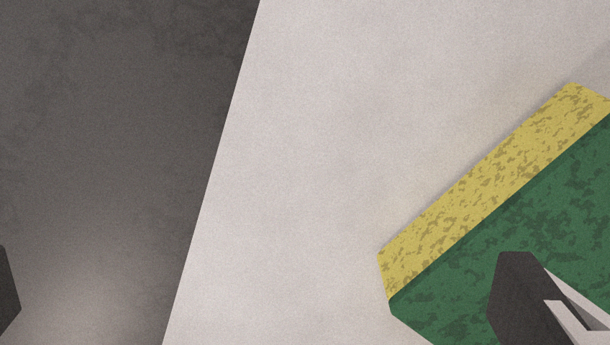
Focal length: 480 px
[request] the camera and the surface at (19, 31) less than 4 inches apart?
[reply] no
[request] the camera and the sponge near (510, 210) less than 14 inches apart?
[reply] yes
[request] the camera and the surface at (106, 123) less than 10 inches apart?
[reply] yes
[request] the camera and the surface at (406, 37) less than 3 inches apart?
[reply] no
